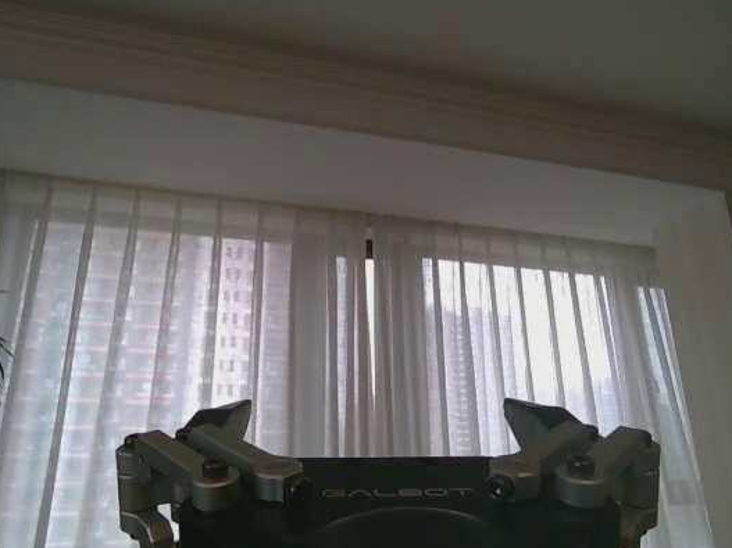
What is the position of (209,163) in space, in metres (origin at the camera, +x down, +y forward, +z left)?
(-0.429, 2.103, 0.606)

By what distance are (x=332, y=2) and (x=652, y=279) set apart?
8.072 ft

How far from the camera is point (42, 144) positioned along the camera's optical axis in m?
1.97

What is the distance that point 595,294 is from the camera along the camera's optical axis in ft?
10.08

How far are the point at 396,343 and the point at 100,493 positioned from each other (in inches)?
55.12

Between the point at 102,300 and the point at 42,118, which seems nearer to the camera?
the point at 42,118

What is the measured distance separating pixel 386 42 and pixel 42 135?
4.064 feet

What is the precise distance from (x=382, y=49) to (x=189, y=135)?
28.48 inches

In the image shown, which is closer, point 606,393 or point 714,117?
point 714,117

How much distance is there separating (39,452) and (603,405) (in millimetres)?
2604

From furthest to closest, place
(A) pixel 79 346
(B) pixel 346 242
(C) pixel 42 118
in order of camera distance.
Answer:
(B) pixel 346 242, (A) pixel 79 346, (C) pixel 42 118

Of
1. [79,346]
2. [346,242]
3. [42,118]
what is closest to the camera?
[42,118]

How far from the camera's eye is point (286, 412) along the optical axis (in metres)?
2.36

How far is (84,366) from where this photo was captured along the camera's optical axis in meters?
2.17

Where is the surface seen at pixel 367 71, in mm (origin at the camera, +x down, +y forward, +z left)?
(-703, 1910, -3)

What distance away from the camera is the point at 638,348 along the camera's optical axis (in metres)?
3.05

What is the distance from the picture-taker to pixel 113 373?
2.19 m

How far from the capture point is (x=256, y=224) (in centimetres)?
259.1

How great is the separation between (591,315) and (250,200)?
1.91 meters

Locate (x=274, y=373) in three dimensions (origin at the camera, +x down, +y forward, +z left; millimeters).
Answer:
(439, 2396, 405)

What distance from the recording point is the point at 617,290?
313.2 centimetres

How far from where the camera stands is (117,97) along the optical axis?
1677 millimetres

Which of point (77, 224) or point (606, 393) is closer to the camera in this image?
point (77, 224)
